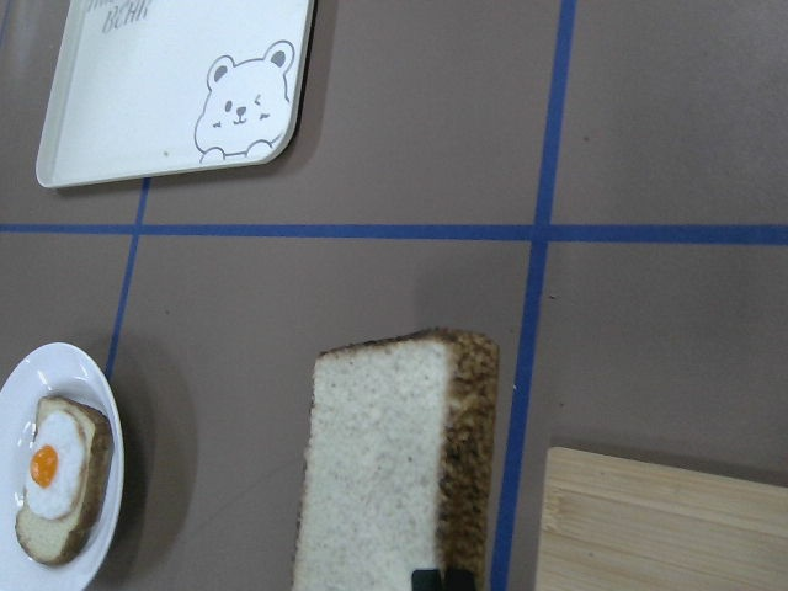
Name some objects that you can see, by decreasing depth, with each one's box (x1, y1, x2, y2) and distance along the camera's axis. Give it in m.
1. white bear tray: [37, 0, 314, 187]; 0.585 m
2. white plate: [0, 342, 124, 591]; 0.516 m
3. wooden cutting board: [537, 448, 788, 591]; 0.281 m

